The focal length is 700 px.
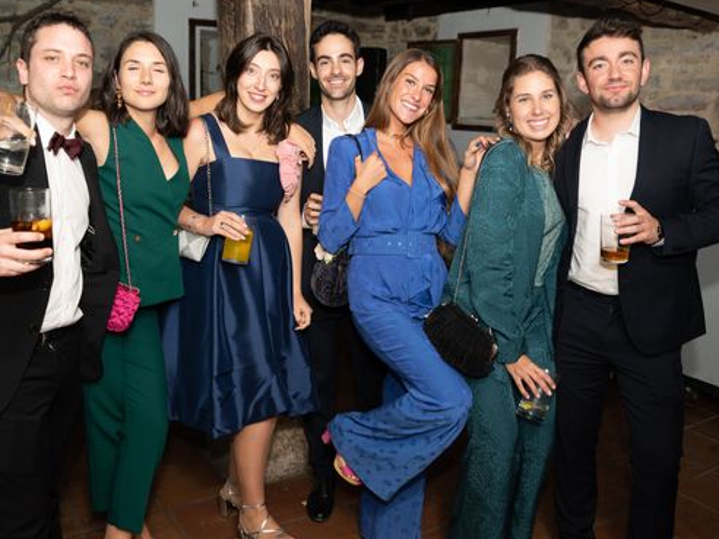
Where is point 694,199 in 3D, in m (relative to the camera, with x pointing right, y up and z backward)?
(1.14, 0.24, -2.43)

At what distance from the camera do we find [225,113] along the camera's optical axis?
2.56m

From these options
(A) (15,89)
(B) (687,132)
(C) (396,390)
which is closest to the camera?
(B) (687,132)

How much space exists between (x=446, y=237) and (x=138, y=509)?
1.48m

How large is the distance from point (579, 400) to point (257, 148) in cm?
151

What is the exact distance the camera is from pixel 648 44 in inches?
211

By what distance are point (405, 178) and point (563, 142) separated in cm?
59

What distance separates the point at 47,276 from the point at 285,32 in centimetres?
174

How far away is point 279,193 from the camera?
2.63m

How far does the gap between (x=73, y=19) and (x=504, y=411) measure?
1.81m

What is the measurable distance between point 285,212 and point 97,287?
2.82ft

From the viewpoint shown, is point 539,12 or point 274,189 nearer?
point 274,189

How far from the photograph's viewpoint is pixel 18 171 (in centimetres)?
169

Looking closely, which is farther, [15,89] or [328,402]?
[15,89]

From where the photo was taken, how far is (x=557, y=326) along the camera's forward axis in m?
2.60

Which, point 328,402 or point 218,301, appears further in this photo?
point 328,402

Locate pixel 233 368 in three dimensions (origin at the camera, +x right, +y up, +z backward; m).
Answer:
(-0.47, -0.37, -2.54)

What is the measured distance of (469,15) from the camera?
7.55m

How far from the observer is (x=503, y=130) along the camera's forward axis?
252 cm

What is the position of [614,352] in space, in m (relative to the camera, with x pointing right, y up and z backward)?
(0.89, -0.29, -2.47)

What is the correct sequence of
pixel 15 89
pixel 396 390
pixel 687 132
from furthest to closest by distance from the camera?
pixel 15 89
pixel 396 390
pixel 687 132

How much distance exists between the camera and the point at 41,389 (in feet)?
6.24

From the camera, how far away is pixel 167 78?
2287 mm
